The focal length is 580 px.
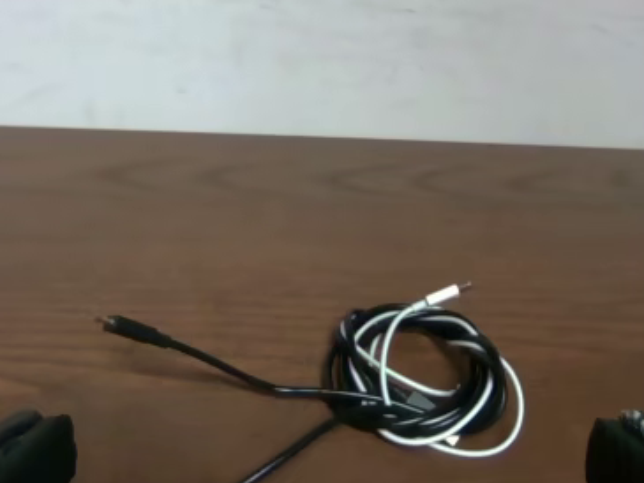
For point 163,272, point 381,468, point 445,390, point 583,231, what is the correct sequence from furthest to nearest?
point 583,231 > point 163,272 > point 445,390 > point 381,468

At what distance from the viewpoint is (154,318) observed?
0.357 metres

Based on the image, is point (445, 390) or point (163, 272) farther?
point (163, 272)

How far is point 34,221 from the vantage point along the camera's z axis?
432mm

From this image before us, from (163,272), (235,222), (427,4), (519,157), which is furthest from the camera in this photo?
(519,157)

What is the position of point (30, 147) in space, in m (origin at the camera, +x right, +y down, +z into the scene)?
(-0.267, -0.087, 0.530)

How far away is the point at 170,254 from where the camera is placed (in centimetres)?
41.5

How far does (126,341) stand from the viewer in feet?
1.110

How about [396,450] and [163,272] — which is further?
[163,272]

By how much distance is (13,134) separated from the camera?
1.794 ft

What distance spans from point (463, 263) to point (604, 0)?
0.362 meters

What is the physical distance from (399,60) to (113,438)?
0.459 meters

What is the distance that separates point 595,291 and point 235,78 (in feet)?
1.260

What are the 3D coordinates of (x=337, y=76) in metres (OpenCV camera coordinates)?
(0.017, -0.170, 0.591)

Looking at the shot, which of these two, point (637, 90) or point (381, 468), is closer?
point (381, 468)

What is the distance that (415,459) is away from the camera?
29.1cm

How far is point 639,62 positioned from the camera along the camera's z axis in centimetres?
64.3

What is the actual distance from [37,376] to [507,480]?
25.1 centimetres

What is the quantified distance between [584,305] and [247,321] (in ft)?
0.818

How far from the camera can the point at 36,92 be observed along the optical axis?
21.54 inches

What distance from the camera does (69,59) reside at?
0.535m

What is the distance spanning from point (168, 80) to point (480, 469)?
1.476 feet

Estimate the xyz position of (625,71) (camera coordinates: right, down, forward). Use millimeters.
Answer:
(349, -196, 646)
